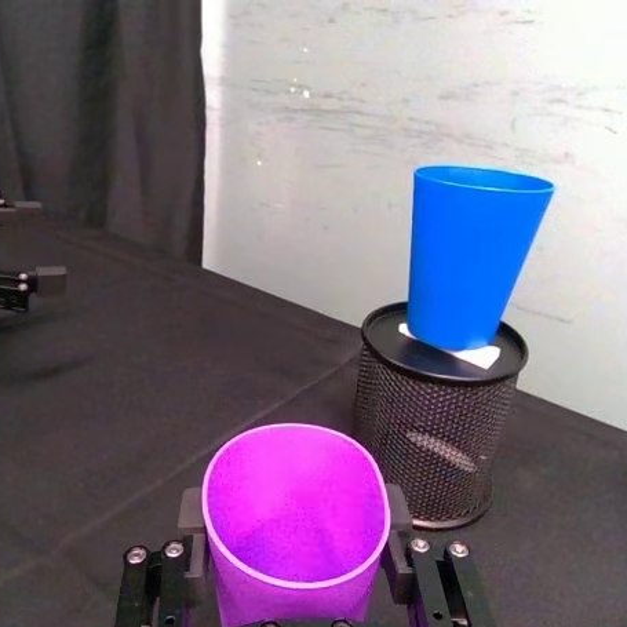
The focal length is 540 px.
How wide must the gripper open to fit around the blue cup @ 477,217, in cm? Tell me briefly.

To fit around the blue cup @ 477,217, the fingers should spread 5.0 cm.

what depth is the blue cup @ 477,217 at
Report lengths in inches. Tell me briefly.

The blue cup @ 477,217 has a depth from the camera of 9.2 in.

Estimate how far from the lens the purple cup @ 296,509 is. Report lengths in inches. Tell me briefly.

The distance from the camera to the purple cup @ 296,509 is 6.8 in.

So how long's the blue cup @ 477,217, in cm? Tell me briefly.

At full length, the blue cup @ 477,217 measures close to 9.3 cm.

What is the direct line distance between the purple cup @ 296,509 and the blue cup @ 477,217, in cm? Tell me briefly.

The Euclidean distance from the purple cup @ 296,509 to the blue cup @ 477,217 measures 14.7 cm.

